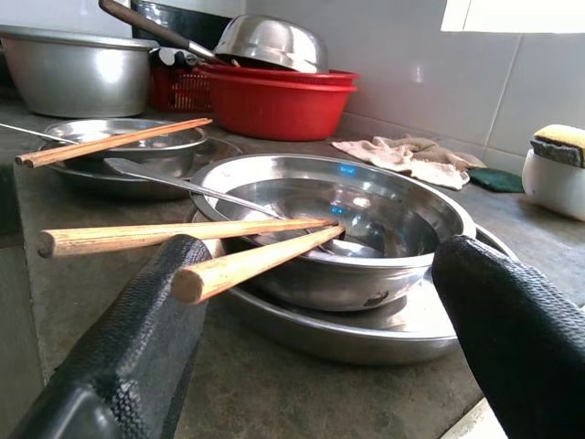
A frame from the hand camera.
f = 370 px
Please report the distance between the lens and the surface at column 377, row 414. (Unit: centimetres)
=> 14.3
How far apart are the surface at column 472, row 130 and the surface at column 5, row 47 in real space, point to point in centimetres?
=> 69.5
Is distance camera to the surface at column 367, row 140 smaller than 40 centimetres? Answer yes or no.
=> no
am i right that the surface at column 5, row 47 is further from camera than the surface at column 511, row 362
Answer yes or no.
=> yes
